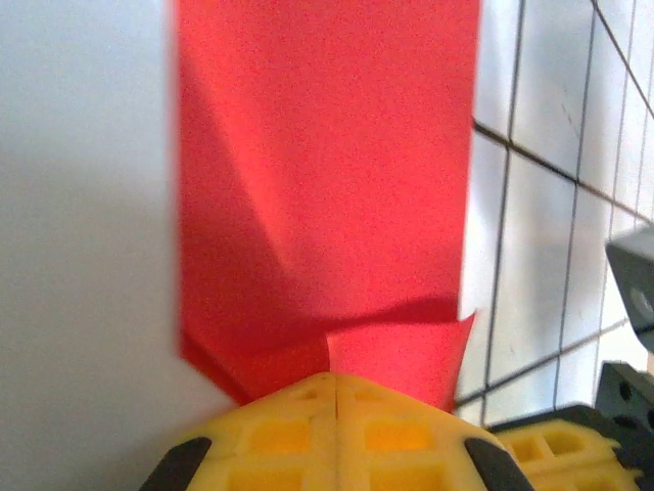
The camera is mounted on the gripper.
(1) What's the camera's distance to the spot at (172, 472)? (Unit: cm) Digits only.
Solution: 5.6
(2) Say the depth of the spot at (475, 145). (Unit: cm) Digits only.
Solution: 14.1
(3) How far are the spot at (172, 472) and the spot at (322, 206) from each other? (Unit: cm) Digits only.
Solution: 5.8
(4) In this photo, does the spot at (557, 465) lie less than 29 centimeters from the point the shot was taken from? Write 1 for yes and 0 for no.
Solution: 1
(5) How much more distant than the spot at (322, 206) is the spot at (406, 323)? (Unit: cm) Digits only.
Solution: 2.7
(6) Looking at this photo, what's the depth of the spot at (346, 73)? (Unit: cm) Digits only.
Solution: 9.4
(7) Estimate the real-world distance between the spot at (406, 323) and the spot at (346, 73). (Unit: cm) Digits only.
Solution: 7.0
(8) What depth does the camera see the spot at (100, 237) at? (Unit: cm) Digits only.
Solution: 6.1
